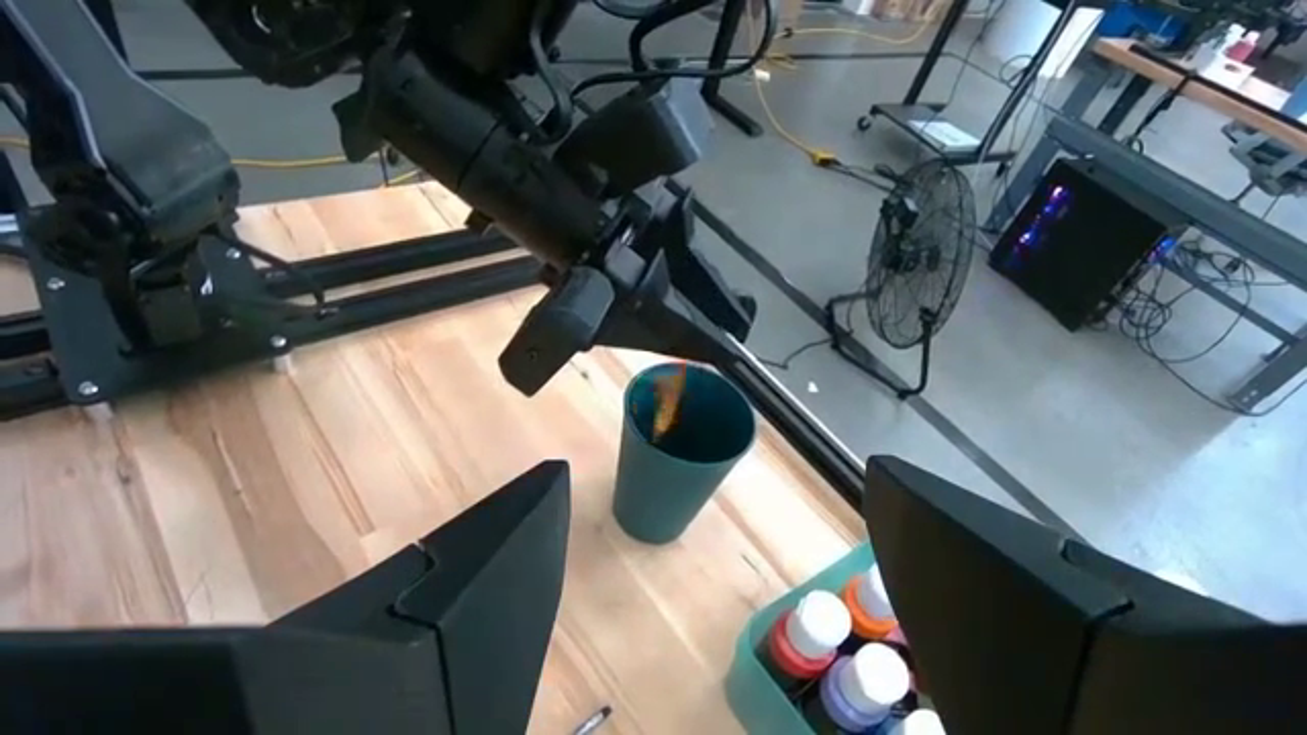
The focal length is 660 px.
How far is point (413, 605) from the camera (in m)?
0.060
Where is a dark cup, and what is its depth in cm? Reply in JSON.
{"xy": [674, 468], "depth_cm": 37.1}
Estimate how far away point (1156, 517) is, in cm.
190.6
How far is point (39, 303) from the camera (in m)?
0.427
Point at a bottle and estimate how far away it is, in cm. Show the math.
Pixel: (805, 635)
Edges: (784, 614), (829, 664)
Span in pixels = sqrt((829 - 784)^2 + (664 - 614)^2) = 67 px
Physical span ≈ 3.2 cm
Depth = focal length * physical span / span in pixels = 660 * 3.2 / 67 = 31.5 cm
